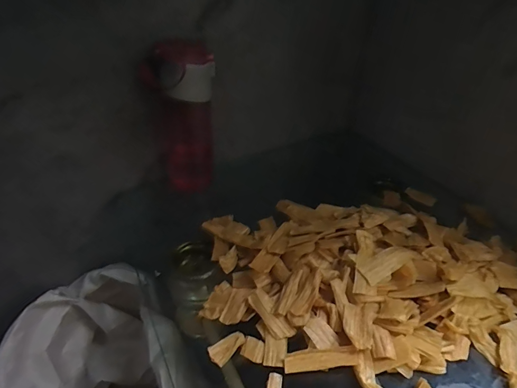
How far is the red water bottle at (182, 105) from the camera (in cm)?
50.7
